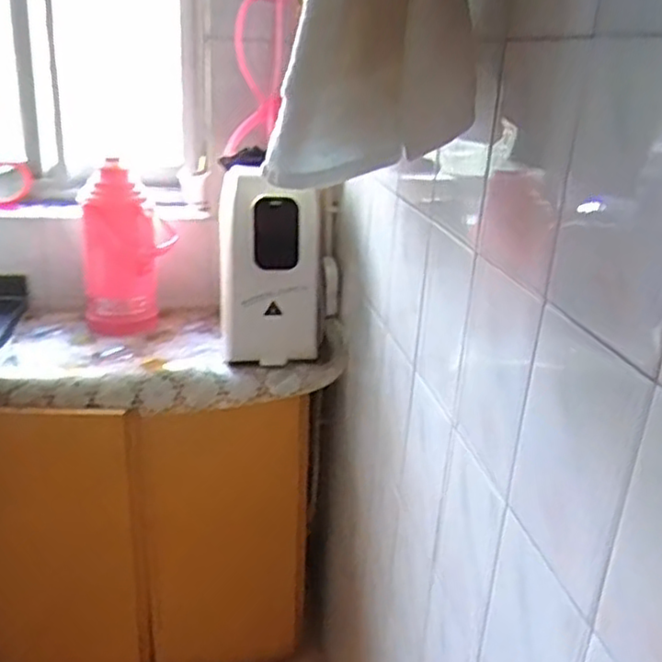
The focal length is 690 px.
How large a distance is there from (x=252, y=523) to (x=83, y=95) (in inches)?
40.27

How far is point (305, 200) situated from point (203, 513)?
0.660 m

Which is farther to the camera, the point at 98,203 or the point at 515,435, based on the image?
the point at 98,203

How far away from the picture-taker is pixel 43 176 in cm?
160.8

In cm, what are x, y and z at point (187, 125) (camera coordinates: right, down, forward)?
(-33.1, -47.3, 159.5)

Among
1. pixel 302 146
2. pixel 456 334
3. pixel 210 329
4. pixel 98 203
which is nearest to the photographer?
pixel 302 146

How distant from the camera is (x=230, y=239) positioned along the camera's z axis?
1233 millimetres

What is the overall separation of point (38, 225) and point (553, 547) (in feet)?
4.268

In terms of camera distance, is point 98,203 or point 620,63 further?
point 98,203

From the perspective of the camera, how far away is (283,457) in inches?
53.40

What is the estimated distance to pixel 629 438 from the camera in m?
0.460

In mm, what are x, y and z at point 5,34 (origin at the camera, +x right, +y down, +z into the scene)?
(-730, -666, 1556)

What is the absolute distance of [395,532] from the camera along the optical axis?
0.973 metres

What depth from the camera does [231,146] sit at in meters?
1.460

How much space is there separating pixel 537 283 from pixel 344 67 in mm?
262

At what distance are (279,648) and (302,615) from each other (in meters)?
0.093

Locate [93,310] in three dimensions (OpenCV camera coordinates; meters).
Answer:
(-0.505, -0.044, 1.472)

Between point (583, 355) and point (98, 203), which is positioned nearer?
point (583, 355)

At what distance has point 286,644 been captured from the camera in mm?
1492

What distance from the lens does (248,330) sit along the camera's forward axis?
1.292 metres

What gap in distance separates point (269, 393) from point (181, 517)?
1.080 feet

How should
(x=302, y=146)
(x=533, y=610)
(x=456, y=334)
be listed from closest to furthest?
(x=533, y=610)
(x=302, y=146)
(x=456, y=334)

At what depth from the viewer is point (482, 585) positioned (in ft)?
2.265
